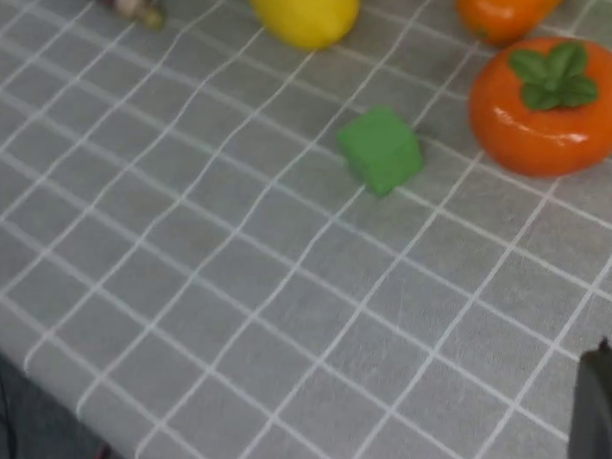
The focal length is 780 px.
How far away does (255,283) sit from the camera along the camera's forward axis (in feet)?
1.494

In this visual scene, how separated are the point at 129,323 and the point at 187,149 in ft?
0.412

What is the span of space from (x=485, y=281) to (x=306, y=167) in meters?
0.135

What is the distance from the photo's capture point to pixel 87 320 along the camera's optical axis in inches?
18.31

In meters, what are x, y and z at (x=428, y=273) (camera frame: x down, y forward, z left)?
(0.024, 0.437, -0.069)

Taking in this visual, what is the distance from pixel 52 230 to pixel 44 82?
13.7 centimetres

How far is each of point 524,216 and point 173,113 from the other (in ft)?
0.808

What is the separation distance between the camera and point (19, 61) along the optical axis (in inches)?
23.66

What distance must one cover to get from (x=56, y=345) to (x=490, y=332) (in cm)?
24.7

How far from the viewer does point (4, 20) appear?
63.1 cm

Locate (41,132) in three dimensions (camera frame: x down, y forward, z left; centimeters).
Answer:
(-6.8, 55.5, 18.5)

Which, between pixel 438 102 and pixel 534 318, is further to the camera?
pixel 438 102

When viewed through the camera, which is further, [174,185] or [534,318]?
[174,185]

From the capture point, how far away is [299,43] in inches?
20.82

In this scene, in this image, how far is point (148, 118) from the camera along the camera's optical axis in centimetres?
54.1

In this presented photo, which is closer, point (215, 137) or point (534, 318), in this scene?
point (534, 318)

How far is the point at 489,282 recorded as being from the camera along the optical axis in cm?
42.6

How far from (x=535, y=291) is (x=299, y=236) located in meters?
0.139

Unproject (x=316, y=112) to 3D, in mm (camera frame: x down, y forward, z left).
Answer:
(-77, 512, -7)

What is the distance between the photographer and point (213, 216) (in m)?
0.486

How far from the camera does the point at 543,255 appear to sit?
0.429m
